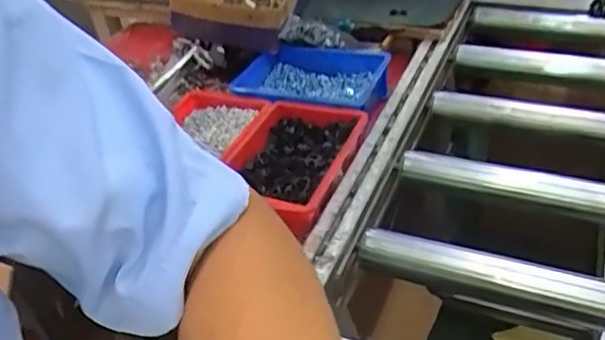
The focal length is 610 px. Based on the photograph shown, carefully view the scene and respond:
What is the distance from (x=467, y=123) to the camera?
2.859 ft

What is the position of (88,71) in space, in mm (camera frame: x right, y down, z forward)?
(-100, -46, 283)

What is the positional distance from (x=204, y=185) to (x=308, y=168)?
41.7 cm

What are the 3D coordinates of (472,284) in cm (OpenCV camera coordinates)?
(17.7, 11.9, 63.1)

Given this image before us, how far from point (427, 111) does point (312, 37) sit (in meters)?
0.21

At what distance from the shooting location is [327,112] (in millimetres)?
783

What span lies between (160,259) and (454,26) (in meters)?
0.70

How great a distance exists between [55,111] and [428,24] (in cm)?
86.2

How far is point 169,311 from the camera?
289mm

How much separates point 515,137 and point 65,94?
714 mm

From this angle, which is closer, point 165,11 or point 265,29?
point 265,29

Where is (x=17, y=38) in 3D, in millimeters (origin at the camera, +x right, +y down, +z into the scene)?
(-116, -54, 246)

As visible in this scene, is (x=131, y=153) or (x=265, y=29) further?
(x=265, y=29)

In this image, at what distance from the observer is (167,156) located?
287 mm

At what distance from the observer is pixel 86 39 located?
0.966ft

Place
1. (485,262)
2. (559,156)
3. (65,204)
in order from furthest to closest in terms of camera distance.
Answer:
(559,156) > (485,262) > (65,204)

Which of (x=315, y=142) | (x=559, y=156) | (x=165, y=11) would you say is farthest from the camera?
(x=165, y=11)

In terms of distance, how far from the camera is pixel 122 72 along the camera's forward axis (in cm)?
29.5

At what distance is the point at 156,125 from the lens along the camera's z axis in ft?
0.95

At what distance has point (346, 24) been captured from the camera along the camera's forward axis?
1.00 meters

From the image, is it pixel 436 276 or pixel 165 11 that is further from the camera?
pixel 165 11

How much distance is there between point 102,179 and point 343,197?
46.0 centimetres

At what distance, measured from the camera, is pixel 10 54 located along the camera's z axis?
0.24 meters
